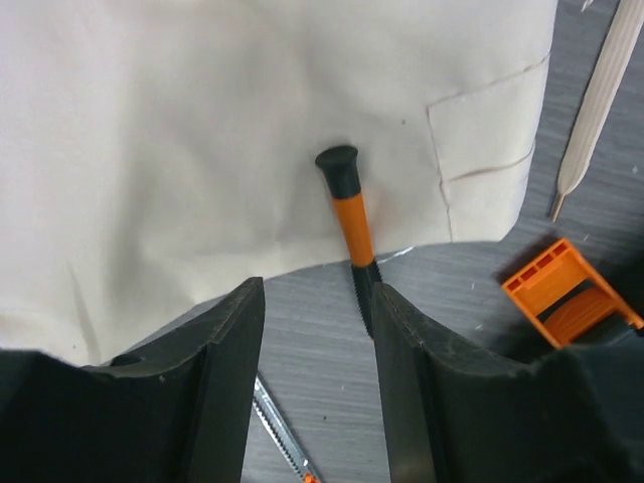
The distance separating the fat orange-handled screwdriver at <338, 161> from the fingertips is 4.7cm.
